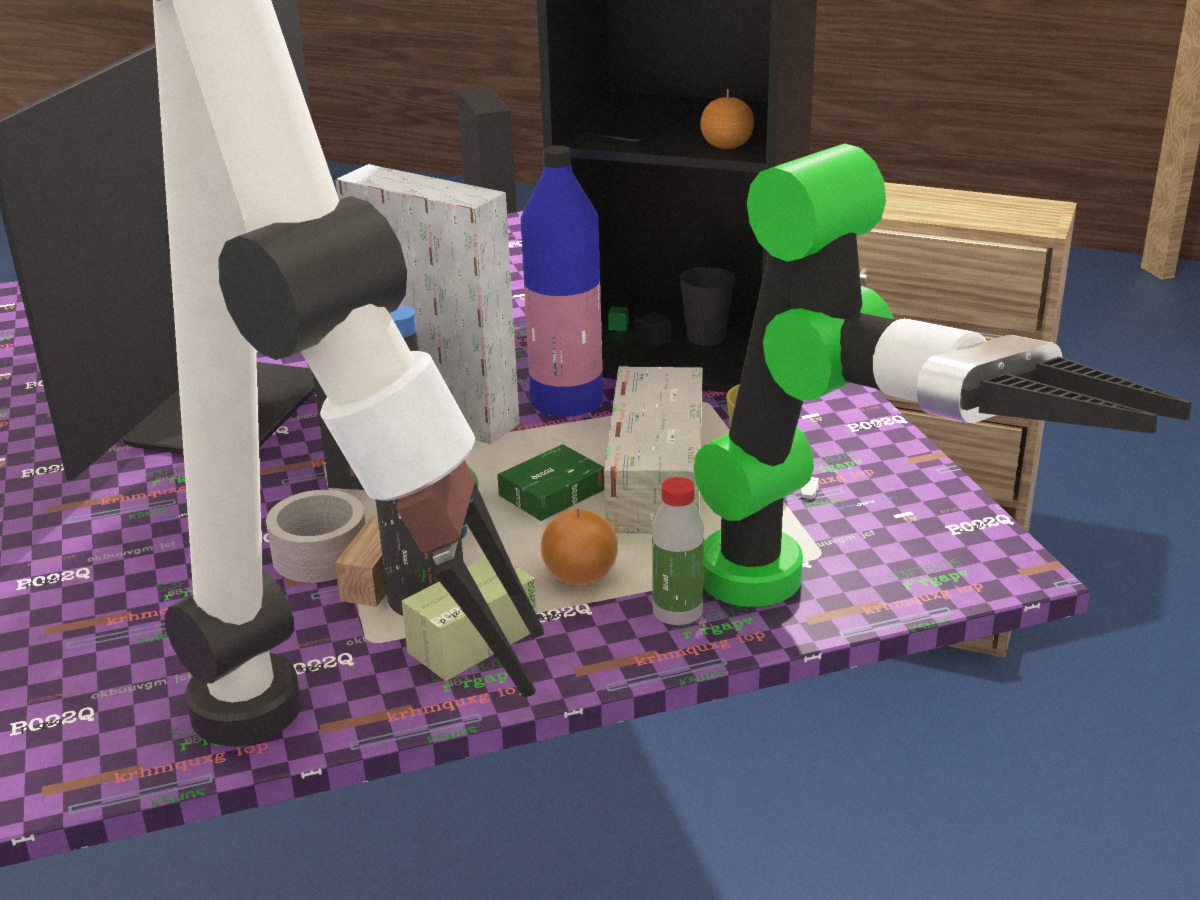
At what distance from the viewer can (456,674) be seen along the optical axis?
51.48 inches

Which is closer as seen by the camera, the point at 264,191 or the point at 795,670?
the point at 264,191

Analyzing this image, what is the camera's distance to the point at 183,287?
99.7 centimetres

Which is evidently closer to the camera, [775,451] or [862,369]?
[862,369]

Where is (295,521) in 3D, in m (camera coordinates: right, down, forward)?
(-0.312, 0.073, 1.492)

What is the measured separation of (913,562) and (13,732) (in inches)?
33.39

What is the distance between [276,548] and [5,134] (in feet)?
1.495

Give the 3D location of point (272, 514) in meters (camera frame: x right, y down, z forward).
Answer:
(-0.328, 0.065, 1.461)

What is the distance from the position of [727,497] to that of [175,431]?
708 mm

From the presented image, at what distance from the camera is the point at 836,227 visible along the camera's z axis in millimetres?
1152

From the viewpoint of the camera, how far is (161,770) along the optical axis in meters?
1.212

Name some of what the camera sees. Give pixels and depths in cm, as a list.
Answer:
- bottle (562, 291): 164.1 cm
- cup (706, 303): 181.4 cm

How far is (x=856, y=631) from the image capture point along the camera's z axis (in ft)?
4.431

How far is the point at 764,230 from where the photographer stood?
118.0 centimetres

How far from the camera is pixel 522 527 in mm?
1516

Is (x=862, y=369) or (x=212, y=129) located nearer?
(x=212, y=129)

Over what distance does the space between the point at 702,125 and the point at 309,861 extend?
1.401 meters

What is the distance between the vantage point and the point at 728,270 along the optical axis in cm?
192.8
